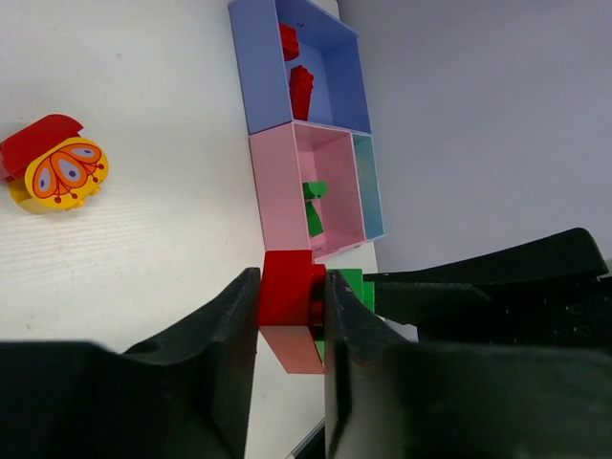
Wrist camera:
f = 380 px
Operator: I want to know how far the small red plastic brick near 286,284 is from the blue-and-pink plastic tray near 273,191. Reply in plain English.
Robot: The real-world distance between the small red plastic brick near 286,284 and the blue-and-pink plastic tray near 273,191 is approximately 329 mm.
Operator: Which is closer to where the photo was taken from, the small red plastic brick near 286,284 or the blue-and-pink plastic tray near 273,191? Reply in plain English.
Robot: Of the two, the small red plastic brick near 286,284 and the blue-and-pink plastic tray near 273,191, the one nearest the camera is the small red plastic brick.
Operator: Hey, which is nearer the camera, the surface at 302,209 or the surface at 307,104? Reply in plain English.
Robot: Between the surface at 302,209 and the surface at 307,104, the one more in the foreground is the surface at 302,209.
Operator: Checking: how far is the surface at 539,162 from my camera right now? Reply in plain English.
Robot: Looking through the camera, the surface at 539,162 is about 616 mm away.
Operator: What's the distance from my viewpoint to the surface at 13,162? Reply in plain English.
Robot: Seen from the camera, the surface at 13,162 lies at a depth of 239 mm.
